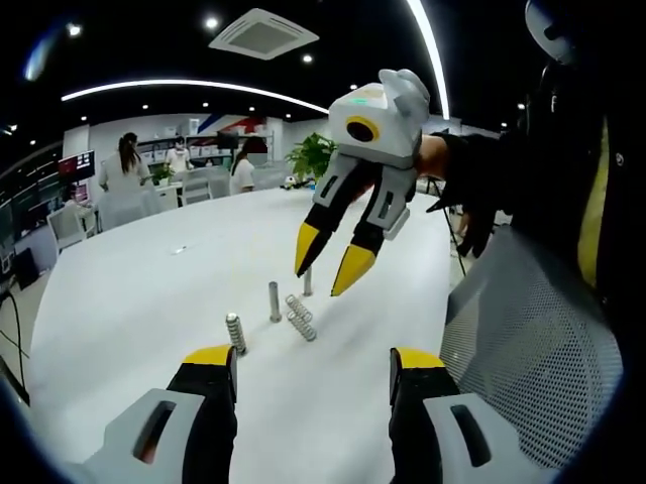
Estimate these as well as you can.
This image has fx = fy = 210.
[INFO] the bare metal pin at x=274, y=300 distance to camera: 0.262 m
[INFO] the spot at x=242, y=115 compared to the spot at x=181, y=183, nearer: The spot at x=181, y=183
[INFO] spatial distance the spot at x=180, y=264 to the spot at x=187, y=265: 0.022 m
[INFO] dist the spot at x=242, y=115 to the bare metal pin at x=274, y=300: 6.435 m
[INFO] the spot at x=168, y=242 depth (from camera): 0.517 m
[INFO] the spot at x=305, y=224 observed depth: 0.202 m
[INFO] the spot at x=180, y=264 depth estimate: 0.404 m
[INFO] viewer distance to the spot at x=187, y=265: 0.402 m
